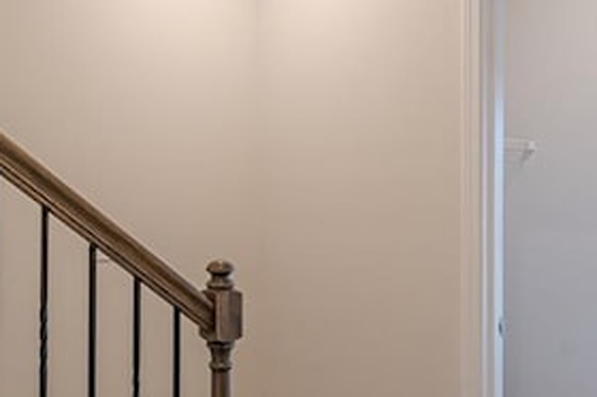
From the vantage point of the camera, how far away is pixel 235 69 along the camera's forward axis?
2962mm

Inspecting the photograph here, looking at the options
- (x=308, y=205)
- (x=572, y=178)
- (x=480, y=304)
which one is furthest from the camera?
(x=572, y=178)

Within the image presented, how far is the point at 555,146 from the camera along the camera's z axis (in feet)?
13.1

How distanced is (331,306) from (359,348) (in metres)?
0.21

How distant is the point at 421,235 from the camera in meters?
2.35

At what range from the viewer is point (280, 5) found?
2.94 metres

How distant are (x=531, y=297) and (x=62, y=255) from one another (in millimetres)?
2830

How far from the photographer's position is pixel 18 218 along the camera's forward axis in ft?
7.51

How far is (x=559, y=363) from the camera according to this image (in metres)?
3.99

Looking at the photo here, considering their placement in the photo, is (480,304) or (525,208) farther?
(525,208)

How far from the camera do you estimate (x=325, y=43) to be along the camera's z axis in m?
2.73

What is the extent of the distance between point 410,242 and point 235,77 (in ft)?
3.65

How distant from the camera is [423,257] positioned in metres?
2.34

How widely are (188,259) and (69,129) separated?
2.45 ft

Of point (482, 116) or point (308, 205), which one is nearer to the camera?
point (482, 116)

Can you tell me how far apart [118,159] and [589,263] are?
2642mm

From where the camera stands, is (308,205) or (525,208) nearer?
(308,205)

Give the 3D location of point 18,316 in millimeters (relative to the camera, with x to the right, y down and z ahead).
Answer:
(-1028, 434, 2291)

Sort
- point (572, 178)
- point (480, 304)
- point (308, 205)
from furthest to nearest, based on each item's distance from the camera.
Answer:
point (572, 178) → point (308, 205) → point (480, 304)

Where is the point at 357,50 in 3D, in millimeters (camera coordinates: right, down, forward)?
(204, -558, 2595)

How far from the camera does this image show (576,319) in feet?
12.9

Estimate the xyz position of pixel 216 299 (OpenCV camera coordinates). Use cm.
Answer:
(-20, 24, 158)

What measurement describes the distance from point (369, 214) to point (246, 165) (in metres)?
0.71
